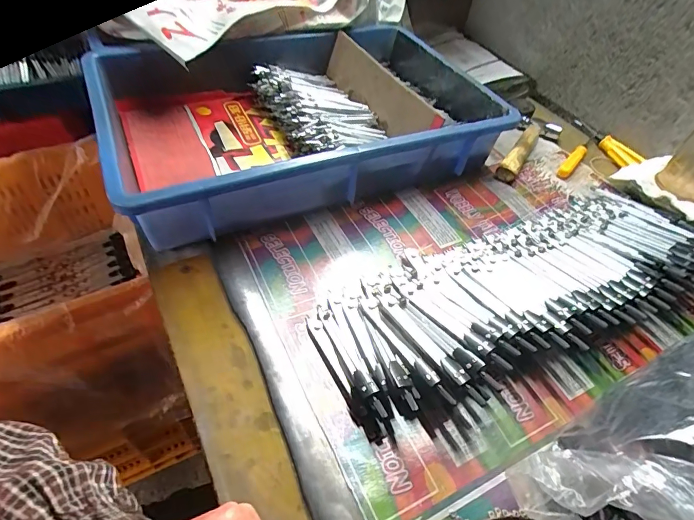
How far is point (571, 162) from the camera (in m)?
0.530
